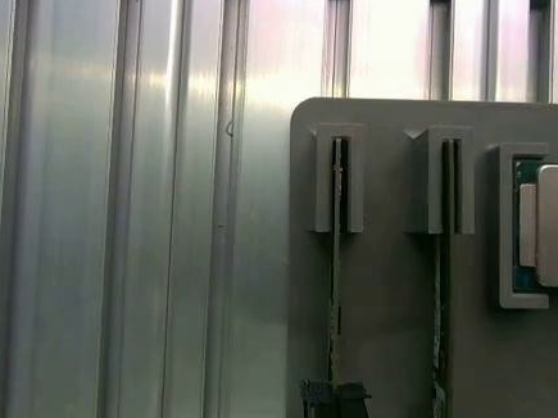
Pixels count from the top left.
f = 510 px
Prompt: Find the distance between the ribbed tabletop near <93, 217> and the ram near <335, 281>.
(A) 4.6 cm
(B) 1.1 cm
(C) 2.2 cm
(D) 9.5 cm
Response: (D) 9.5 cm

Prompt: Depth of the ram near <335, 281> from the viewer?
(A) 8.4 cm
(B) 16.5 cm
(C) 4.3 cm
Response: (B) 16.5 cm

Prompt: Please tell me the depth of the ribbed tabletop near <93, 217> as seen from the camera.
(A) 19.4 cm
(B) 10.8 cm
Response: (A) 19.4 cm

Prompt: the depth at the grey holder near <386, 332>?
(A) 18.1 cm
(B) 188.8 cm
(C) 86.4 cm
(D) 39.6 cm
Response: (A) 18.1 cm

